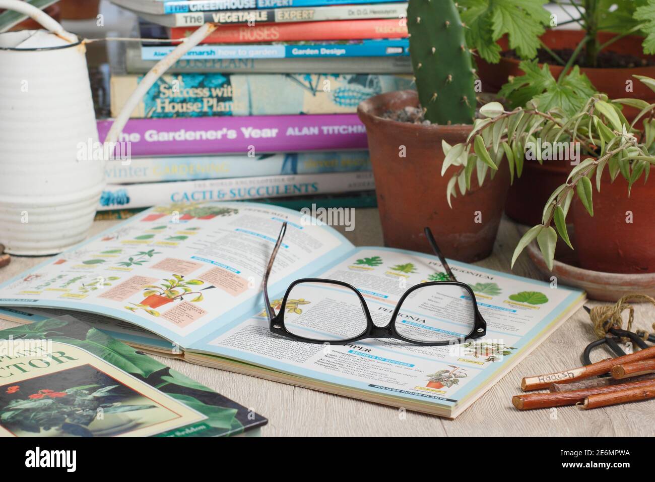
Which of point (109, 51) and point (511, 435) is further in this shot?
point (109, 51)

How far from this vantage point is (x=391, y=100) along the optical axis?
849mm

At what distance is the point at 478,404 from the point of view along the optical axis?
512 mm

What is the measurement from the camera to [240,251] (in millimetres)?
714

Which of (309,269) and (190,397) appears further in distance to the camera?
(309,269)

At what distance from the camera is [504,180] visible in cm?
78

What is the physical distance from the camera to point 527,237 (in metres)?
0.55

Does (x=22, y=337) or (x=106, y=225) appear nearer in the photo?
(x=22, y=337)

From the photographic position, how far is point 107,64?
1037mm

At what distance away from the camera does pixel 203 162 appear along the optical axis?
2.98ft

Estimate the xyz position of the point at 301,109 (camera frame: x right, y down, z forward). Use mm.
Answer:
(-35, -175, 909)

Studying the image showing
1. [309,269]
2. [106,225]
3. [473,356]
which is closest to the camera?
[473,356]

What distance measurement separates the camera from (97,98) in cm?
94

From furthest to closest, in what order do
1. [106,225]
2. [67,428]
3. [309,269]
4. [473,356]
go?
1. [106,225]
2. [309,269]
3. [473,356]
4. [67,428]

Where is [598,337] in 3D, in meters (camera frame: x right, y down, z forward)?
(0.24, 0.09, 0.61)

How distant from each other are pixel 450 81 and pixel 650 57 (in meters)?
0.33

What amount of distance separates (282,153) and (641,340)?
0.52 metres

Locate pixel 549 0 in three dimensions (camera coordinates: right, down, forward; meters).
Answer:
(0.24, -0.26, 0.75)

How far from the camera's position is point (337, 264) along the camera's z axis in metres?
0.73

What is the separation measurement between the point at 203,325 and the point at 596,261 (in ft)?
1.28

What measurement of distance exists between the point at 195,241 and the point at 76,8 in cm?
103

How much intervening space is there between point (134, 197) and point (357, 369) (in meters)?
0.48

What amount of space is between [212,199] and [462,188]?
0.41 metres
